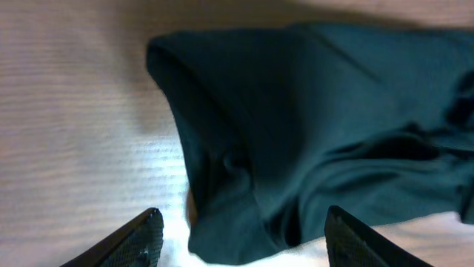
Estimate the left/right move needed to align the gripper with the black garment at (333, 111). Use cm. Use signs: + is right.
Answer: +5.4
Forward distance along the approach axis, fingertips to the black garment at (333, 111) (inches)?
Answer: 2.2
